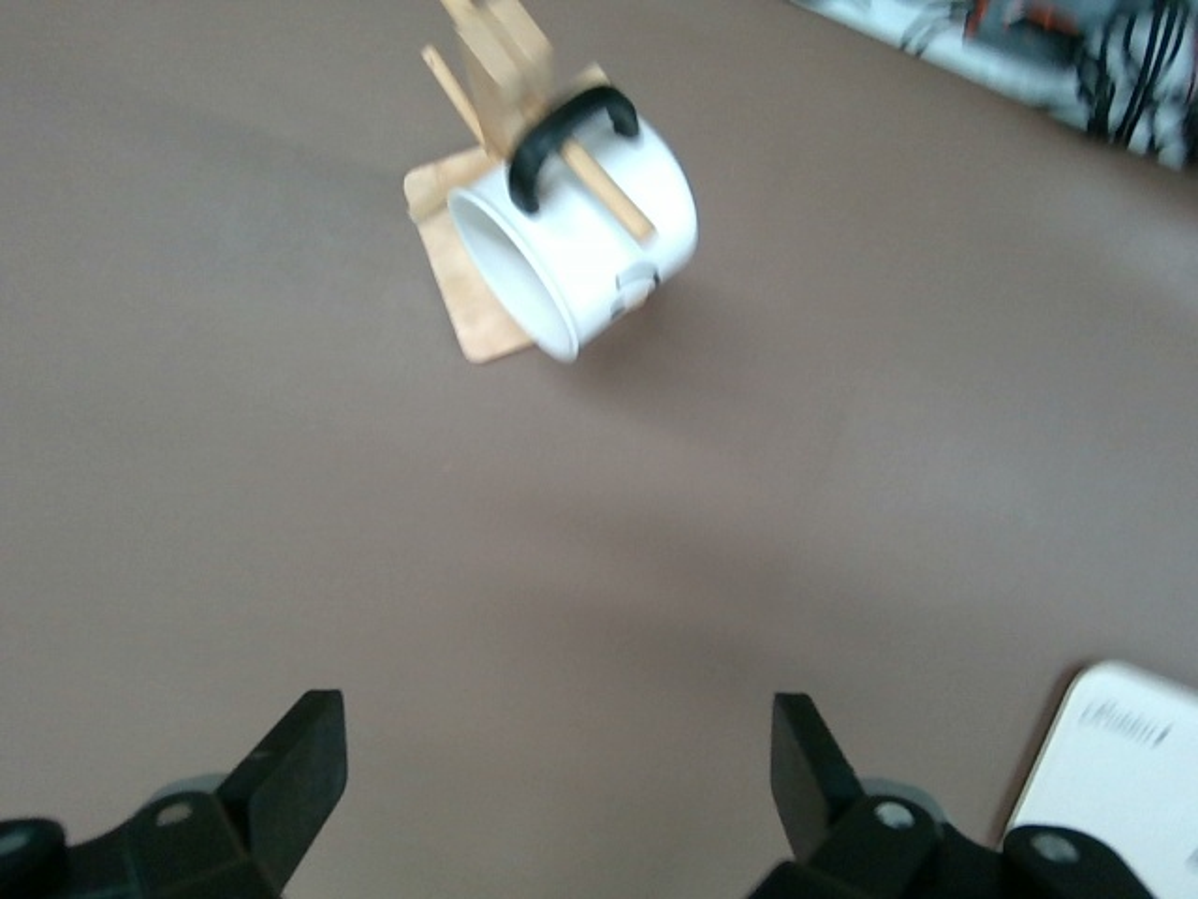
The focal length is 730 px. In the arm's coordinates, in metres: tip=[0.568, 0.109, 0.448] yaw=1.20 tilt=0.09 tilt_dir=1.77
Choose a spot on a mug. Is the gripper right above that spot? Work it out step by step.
Mug: pixel (584, 235)
Spot straight below the gripper: (551, 511)
Gap right in the image ≈ 0.017 m
Gap up in the image ≈ 0.152 m
Image right, in the arm's axes = (cos(yaw), sin(yaw)) = (cos(1.20), sin(1.20)) = (0.362, 0.932)
Image up, in the arm's axes = (-sin(yaw), cos(yaw)) = (-0.932, 0.362)
Move = gap right * image right + gap up * image up = 0.017 * (0.362, 0.932) + 0.152 * (-0.932, 0.362) = (-0.136, 0.071) m
Target = tip + move = (0.568, 0.109) + (-0.136, 0.071) = (0.432, 0.180) m
Length of the move = sqrt((-0.136)^2 + 0.071^2) = 0.153 m
Lined up (within 0.02 m)? 0.153 >= 0.02, so no
